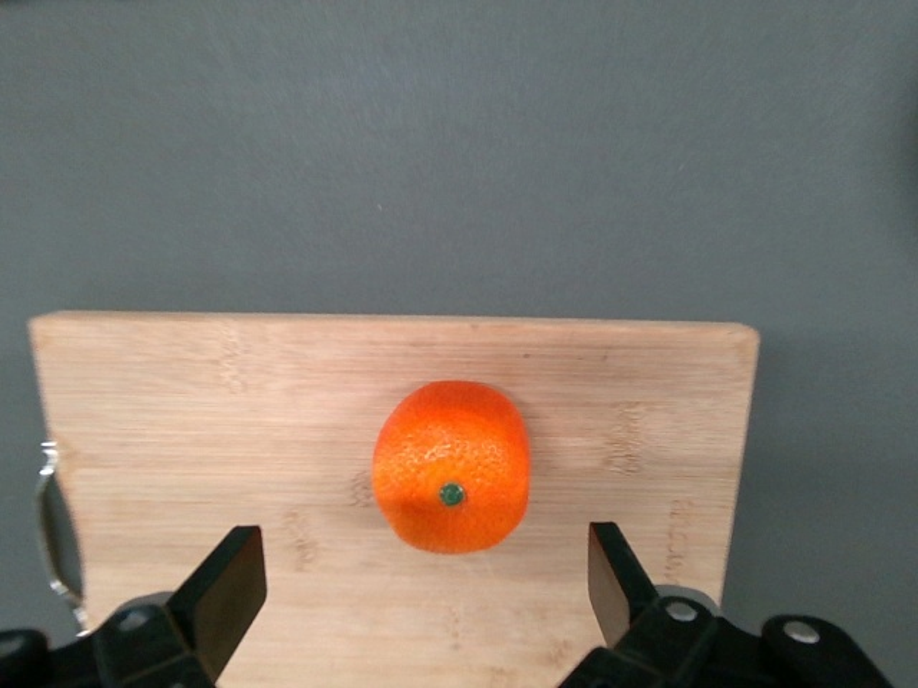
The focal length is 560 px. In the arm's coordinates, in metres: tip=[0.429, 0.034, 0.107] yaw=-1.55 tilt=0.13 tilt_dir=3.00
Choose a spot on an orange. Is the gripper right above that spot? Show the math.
Orange: pixel (449, 467)
Going straight down, the gripper lands at: (438, 489)
Gap right in the image ≈ 0.004 m
Gap up in the image ≈ 0.008 m
Image right, in the arm's axes = (cos(yaw), sin(yaw)) = (cos(-1.55), sin(-1.55)) = (0.021, -1.000)
Image up, in the arm's axes = (-sin(yaw), cos(yaw)) = (1.000, 0.021)
Move = gap right × image right + gap up × image up = 0.004 × (0.021, -1.000) + 0.008 × (1.000, 0.021) = (0.008, -0.004) m
New position = tip + move = (0.429, 0.034) + (0.008, -0.004) = (0.437, 0.030) m
Distance to move = √(0.008² + (-0.004)²) = 0.009 m
Lined up (within 0.02 m)? 0.009 < 0.02, so yes
